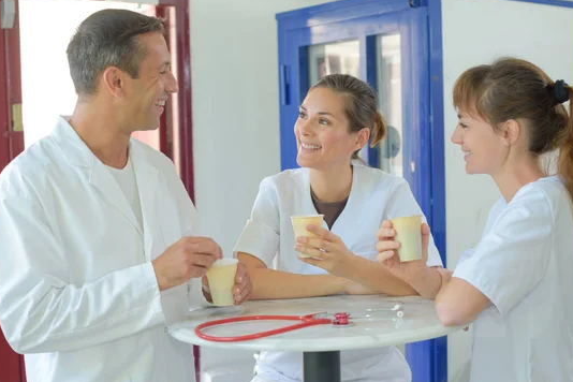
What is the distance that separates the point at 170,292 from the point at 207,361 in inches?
74.3

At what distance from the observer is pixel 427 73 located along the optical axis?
307cm

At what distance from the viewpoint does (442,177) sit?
122 inches

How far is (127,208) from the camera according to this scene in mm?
1971

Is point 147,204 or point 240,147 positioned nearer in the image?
point 147,204

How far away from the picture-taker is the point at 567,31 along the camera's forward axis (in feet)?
11.7

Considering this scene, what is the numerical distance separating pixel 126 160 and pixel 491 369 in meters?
1.09

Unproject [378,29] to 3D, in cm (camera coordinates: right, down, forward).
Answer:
(38, -68, 328)

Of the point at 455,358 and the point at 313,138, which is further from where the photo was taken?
the point at 455,358

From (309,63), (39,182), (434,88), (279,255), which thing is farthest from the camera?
(309,63)

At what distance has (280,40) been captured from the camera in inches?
149

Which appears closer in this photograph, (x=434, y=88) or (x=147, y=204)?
(x=147, y=204)

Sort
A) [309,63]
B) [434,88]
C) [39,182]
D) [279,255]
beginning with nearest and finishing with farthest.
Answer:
1. [39,182]
2. [279,255]
3. [434,88]
4. [309,63]

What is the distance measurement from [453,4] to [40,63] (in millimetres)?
1791

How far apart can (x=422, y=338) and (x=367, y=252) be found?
2.35ft

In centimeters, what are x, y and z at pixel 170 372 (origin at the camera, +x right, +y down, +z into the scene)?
(-30, 46, 200)

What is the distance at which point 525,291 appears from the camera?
5.61ft

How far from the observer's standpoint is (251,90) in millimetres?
3952

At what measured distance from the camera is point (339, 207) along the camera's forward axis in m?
2.43

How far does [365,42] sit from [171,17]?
966 mm

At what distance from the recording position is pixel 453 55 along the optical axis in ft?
10.2

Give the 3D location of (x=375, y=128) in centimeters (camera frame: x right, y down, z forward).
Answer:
(30, -21, 266)

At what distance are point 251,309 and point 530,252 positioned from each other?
0.72 meters
